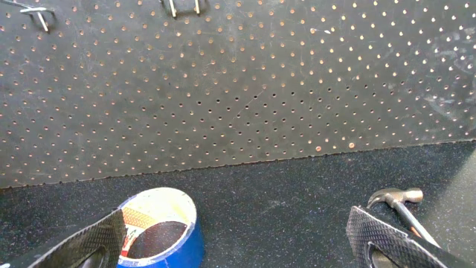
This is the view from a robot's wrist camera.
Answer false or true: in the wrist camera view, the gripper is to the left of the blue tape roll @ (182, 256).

false

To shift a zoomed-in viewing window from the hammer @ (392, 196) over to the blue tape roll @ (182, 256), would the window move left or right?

left

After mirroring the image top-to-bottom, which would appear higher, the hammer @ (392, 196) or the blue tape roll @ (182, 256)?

the blue tape roll

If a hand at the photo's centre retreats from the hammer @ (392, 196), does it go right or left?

left

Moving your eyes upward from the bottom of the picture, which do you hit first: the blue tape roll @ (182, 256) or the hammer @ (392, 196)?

the blue tape roll

